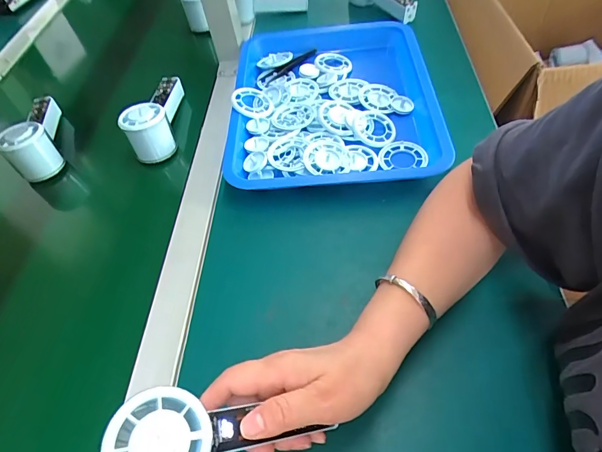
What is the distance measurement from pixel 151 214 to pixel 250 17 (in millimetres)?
577

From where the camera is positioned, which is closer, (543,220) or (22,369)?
(543,220)

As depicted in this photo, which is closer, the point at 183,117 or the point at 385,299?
the point at 385,299

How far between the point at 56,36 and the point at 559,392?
3.655 ft

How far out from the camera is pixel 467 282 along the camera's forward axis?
0.345 m

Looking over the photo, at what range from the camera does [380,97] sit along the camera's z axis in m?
0.538

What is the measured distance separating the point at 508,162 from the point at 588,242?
0.274 feet

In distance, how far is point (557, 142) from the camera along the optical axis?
259 millimetres

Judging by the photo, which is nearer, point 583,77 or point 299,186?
point 299,186

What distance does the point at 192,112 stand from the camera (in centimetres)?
60.9

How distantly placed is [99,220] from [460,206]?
36.22 inches

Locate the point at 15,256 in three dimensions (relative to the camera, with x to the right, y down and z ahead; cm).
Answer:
(-65.7, 7.0, 92.4)

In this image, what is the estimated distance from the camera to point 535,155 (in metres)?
0.276

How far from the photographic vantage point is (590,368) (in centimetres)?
24.1

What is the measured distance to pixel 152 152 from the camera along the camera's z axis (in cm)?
50.6

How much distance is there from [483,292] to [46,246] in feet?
3.214

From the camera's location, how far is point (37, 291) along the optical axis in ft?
3.240

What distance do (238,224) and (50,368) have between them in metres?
0.894

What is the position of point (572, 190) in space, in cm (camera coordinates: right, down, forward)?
(16.9, -2.2, 24.4)

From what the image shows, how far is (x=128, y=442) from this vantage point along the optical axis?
0.720ft

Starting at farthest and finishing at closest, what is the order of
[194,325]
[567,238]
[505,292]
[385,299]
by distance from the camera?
[194,325] → [505,292] → [385,299] → [567,238]

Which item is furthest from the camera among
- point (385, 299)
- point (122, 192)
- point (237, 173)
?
point (122, 192)

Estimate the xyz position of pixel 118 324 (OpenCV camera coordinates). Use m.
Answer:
(-0.498, 0.268, 1.099)
